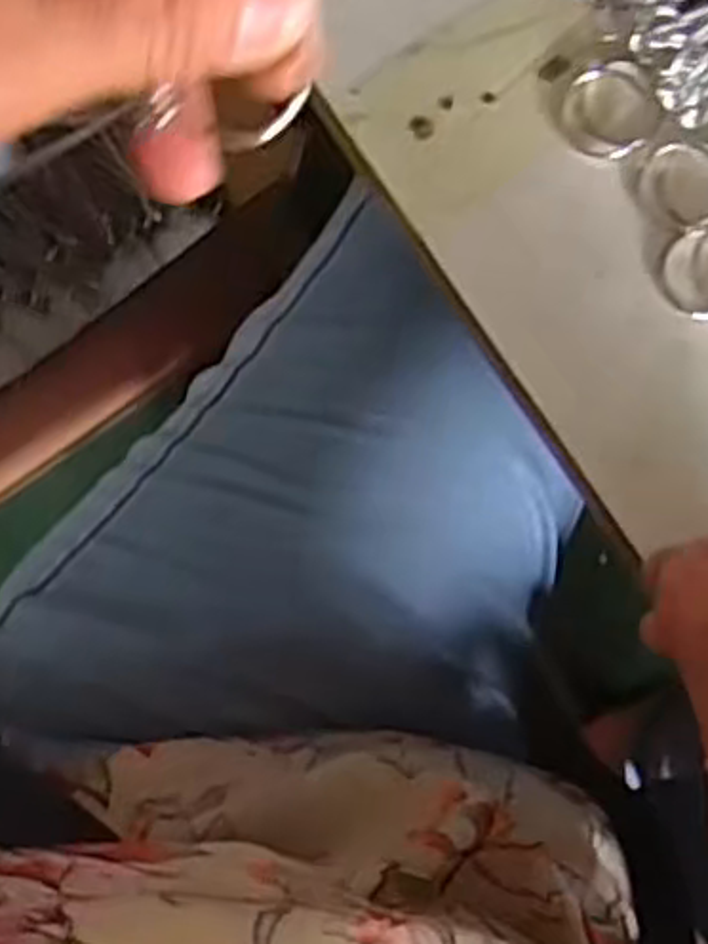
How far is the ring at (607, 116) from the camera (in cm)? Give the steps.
Opposite edges: (554, 111), (661, 111)
Actual size ≈ 2.9 cm
Apparent size = 661 - 554 = 107 px
Focal length ≈ 1210 px
Distance = focal length × actual size / apparent size = 1210 × 2.9 / 107 = 32.8 cm
